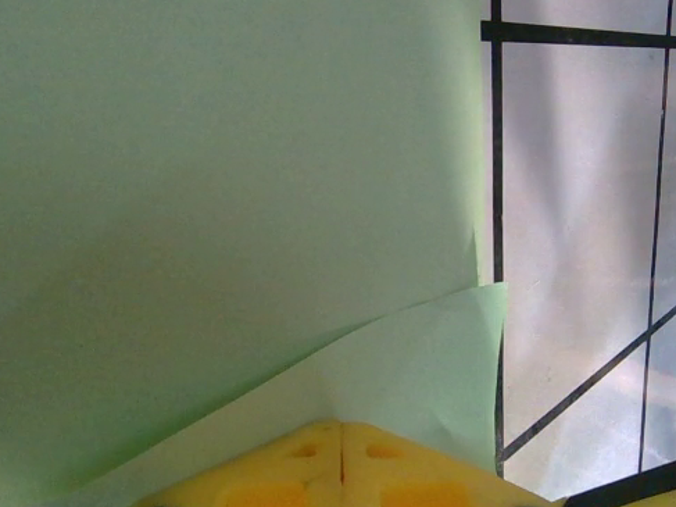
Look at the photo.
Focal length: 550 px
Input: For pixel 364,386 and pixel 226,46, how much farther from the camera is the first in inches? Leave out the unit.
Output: 1.0
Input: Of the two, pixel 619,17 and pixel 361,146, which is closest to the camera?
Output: pixel 361,146
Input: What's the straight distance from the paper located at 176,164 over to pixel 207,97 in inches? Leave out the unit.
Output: 0.4
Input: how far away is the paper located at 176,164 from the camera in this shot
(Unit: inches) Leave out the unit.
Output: 2.7
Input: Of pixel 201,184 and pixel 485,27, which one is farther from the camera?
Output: pixel 485,27
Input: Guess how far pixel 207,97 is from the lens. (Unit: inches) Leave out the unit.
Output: 2.8
